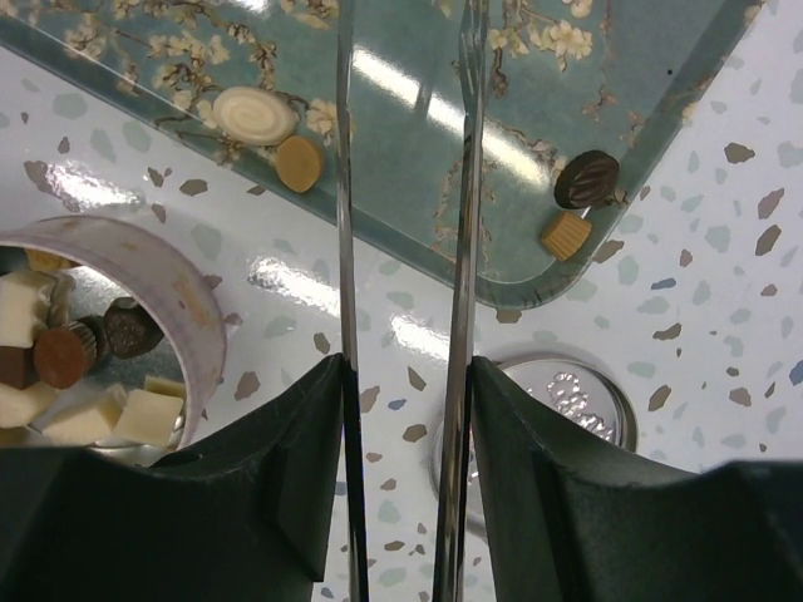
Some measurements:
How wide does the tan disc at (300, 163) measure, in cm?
2.4 centimetres, roughly.

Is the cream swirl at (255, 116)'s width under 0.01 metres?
no

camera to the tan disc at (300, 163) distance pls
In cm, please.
23.7 centimetres.

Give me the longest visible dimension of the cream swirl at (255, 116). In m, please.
around 0.037 metres

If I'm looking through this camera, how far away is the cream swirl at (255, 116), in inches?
About 9.1 inches from the camera.

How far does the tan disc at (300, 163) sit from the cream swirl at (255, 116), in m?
Somewhere around 0.029 metres.

